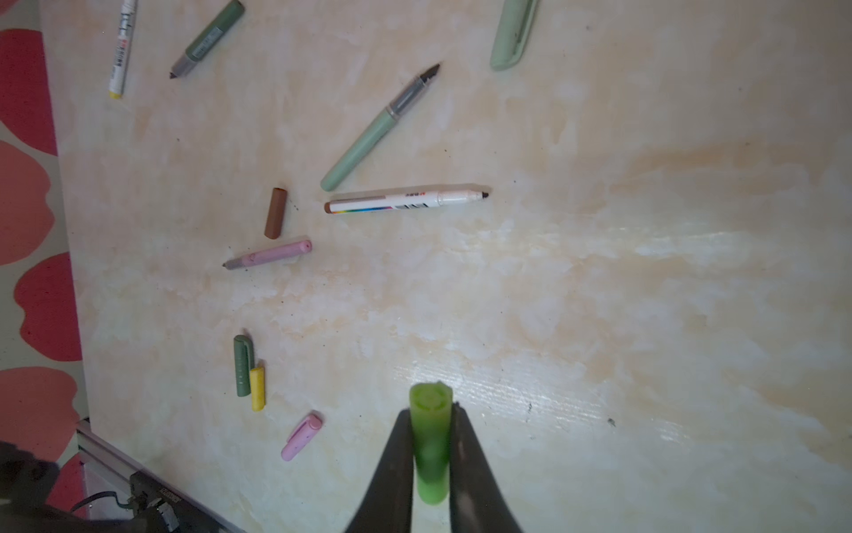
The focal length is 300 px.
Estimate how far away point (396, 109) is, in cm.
20.4
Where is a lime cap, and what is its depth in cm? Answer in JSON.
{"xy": [431, 438], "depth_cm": 8.2}
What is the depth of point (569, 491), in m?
0.187
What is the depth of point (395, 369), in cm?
23.5
